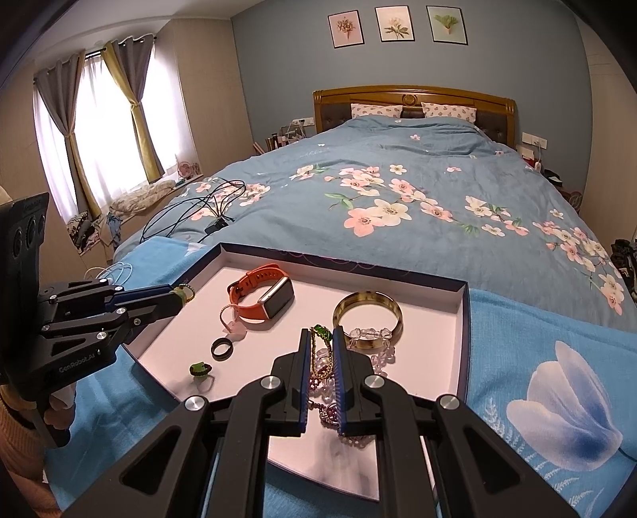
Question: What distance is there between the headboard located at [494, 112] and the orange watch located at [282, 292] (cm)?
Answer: 211.1 cm

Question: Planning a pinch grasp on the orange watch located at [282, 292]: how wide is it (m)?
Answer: 0.061 m

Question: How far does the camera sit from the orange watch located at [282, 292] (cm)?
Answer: 23.5 cm

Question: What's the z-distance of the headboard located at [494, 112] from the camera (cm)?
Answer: 119.6 cm

